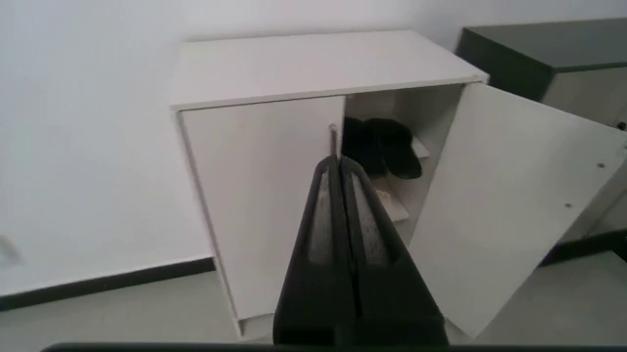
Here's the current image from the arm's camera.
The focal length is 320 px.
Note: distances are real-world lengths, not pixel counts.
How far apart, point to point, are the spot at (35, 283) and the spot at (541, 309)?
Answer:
~59.4 in.
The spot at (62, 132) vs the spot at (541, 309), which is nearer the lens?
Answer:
The spot at (62, 132).
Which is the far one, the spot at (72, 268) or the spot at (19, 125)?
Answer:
The spot at (72, 268).
